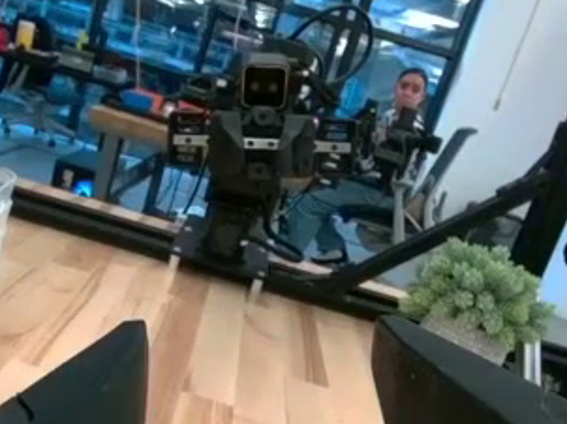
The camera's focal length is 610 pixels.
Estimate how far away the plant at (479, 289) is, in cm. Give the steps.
Real size ≈ 14.3 cm
Endpoints: (418, 271), (553, 312)
Apparent size = √((553 − 418)² + (312 − 271)²) = 141 px
Distance = focal length × real size / apparent size = 610 × 14.3 / 141 = 61.9 cm
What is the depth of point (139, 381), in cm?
9.6
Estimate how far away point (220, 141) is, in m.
0.57
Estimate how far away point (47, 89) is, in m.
4.01
